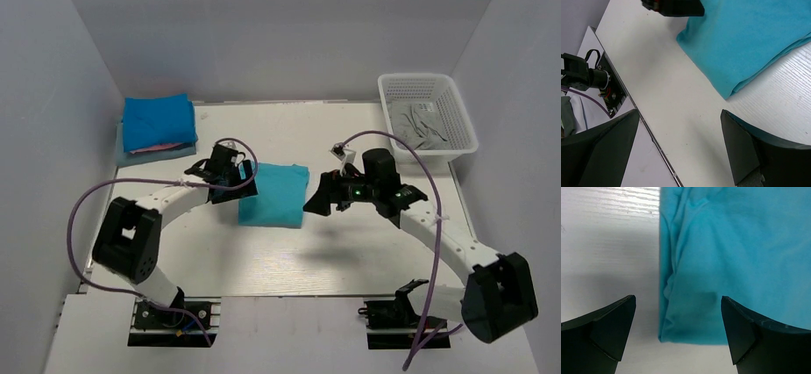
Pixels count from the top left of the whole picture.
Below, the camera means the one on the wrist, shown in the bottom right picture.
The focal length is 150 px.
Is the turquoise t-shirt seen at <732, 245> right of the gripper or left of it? right
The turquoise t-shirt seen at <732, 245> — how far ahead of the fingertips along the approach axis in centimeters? 5.9 cm
